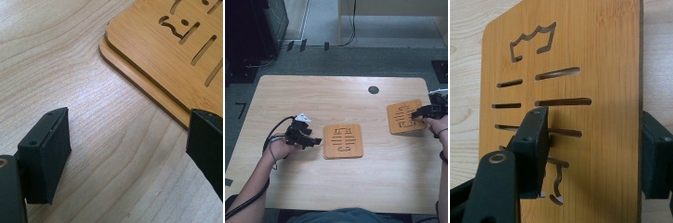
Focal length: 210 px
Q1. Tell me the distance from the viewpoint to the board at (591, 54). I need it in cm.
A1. around 9 cm

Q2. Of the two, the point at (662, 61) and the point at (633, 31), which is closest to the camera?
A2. the point at (633, 31)

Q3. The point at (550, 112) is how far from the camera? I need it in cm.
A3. around 10 cm

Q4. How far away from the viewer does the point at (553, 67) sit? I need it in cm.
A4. around 10 cm

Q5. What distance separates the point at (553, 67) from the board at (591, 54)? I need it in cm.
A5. around 2 cm

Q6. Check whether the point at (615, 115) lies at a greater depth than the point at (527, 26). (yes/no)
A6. no

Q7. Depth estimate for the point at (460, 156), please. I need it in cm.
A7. around 19 cm

